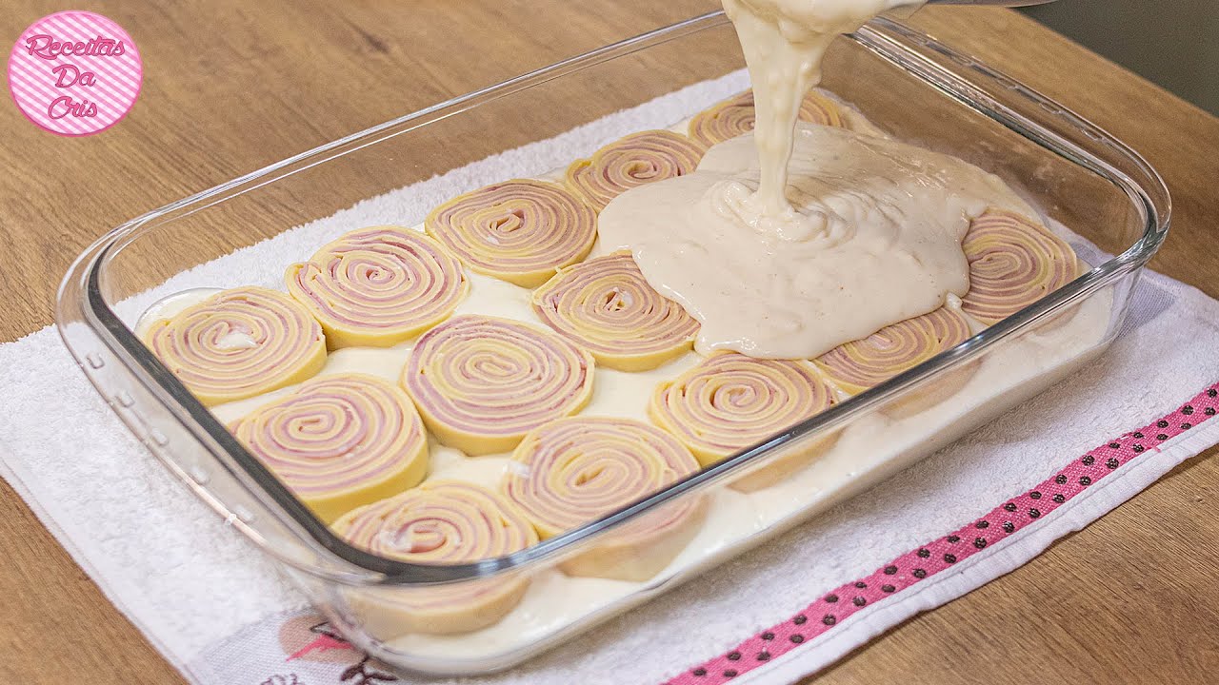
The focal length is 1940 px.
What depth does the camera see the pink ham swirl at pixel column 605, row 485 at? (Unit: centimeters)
58.8
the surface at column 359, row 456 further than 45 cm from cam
Yes.
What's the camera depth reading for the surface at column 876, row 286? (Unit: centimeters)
66.8
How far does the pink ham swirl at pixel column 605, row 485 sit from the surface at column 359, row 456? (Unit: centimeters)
7.6
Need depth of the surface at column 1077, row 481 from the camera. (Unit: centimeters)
63.0
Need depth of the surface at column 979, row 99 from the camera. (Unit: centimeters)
74.2
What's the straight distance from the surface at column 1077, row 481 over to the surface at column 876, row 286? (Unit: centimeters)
9.6
